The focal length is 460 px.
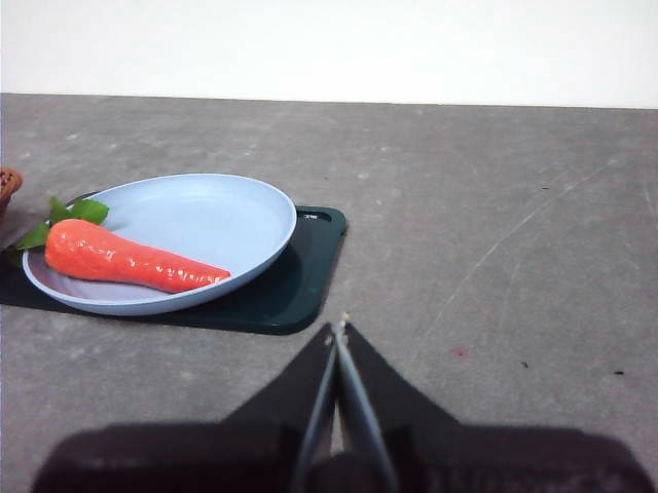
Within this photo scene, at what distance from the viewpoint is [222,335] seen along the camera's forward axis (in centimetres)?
30.4

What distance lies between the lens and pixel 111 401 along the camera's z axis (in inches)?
10.33

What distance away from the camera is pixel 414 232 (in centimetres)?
40.5

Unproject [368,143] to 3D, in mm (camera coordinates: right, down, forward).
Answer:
(40, -130, 590)

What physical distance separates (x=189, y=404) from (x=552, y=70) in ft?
2.19

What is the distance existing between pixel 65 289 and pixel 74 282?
0.033 feet

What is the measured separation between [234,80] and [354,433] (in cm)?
74.4

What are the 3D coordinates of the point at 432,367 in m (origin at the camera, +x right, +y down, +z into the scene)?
(0.057, 0.073, 0.277)

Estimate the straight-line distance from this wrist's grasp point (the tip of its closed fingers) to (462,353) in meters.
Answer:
0.18

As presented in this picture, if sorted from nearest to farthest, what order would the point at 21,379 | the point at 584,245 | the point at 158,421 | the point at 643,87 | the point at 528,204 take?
1. the point at 158,421
2. the point at 21,379
3. the point at 584,245
4. the point at 528,204
5. the point at 643,87

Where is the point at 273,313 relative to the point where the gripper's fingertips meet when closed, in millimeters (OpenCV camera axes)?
(-43, 16, 186)

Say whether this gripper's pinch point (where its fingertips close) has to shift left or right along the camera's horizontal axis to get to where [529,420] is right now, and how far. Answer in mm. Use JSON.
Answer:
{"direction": "right", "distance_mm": 100}

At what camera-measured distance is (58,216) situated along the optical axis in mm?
350

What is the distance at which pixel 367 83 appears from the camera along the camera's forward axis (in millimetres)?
727

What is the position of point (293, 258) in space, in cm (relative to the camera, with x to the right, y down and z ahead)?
(-3.5, 1.0, 36.8)

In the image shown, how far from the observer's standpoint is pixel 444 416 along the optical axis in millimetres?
83

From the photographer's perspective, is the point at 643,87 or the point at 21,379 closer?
the point at 21,379

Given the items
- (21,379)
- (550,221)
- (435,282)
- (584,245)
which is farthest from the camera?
(550,221)

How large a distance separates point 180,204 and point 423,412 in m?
0.39

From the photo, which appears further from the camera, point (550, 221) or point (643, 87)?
point (643, 87)

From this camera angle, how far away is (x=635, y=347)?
28.4 centimetres

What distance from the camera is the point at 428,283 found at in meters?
0.34

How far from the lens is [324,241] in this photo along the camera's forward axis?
0.38 meters

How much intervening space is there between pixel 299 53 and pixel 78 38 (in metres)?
0.37

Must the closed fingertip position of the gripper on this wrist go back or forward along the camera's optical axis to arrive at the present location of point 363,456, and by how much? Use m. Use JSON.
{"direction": "back", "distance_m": 0.033}

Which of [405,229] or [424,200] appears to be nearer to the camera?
[405,229]

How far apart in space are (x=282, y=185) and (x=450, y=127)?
10.57 inches
